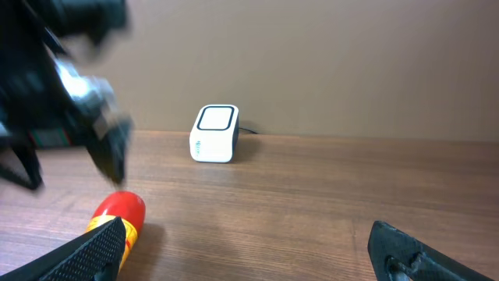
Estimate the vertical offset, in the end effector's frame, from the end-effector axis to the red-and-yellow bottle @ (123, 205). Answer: Move 136 mm down.
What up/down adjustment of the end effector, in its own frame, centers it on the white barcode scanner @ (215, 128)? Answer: It's 125 mm down.
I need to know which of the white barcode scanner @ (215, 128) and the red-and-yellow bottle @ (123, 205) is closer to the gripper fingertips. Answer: Closest is the red-and-yellow bottle.
